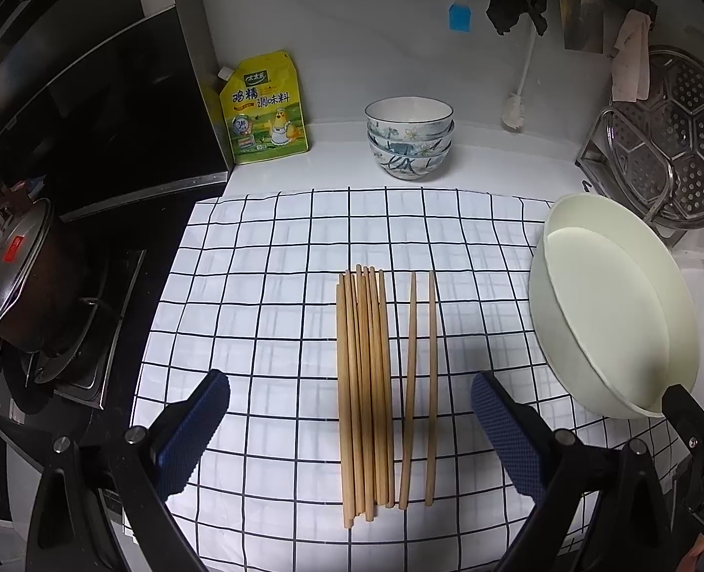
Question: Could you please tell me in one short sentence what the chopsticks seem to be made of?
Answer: The chopsticks seem to be made of wood or bamboo.

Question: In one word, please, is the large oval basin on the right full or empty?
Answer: Empty

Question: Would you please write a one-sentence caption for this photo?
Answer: Chopsticks lie on a checked cloth on a kitchen counter, between two gripper fingers.

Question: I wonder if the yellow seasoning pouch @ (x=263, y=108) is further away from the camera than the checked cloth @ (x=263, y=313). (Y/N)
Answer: Y

